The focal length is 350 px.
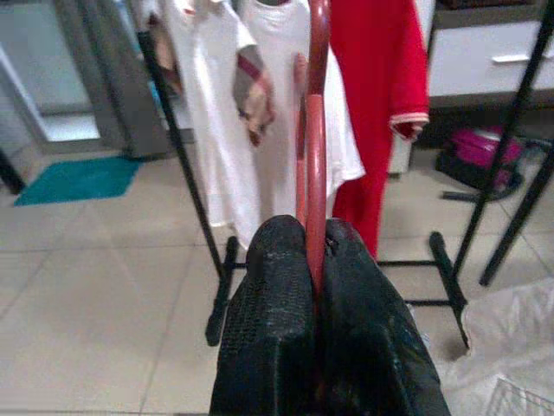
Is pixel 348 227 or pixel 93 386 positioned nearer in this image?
pixel 348 227

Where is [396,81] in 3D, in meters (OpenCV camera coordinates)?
(0.176, -0.189, 0.519)

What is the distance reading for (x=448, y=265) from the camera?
0.955 meters

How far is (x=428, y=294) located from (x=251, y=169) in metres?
0.610

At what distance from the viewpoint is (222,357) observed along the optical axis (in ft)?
0.202

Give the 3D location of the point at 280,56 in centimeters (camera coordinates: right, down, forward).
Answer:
(0.2, -24.5, 56.6)

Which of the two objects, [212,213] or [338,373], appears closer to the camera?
[338,373]

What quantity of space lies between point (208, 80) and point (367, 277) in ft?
1.936

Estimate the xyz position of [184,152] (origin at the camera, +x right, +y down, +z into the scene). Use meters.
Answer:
(-0.197, -0.115, 0.733)

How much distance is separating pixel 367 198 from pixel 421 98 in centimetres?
22.3

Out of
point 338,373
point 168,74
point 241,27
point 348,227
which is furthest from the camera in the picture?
point 168,74

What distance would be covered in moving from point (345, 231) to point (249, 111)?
18.60 inches

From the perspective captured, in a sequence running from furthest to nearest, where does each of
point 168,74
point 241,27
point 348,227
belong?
1. point 168,74
2. point 241,27
3. point 348,227

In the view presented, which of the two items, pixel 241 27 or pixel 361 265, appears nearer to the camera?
pixel 361 265

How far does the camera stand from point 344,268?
0.069 meters

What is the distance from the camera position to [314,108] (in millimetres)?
78

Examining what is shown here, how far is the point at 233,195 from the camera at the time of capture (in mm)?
693

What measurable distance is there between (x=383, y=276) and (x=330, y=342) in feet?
0.059

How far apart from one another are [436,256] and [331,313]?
1052 mm

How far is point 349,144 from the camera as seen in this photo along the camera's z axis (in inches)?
21.79

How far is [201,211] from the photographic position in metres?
0.824

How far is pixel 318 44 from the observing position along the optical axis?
2.92 inches

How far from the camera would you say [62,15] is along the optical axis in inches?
45.45
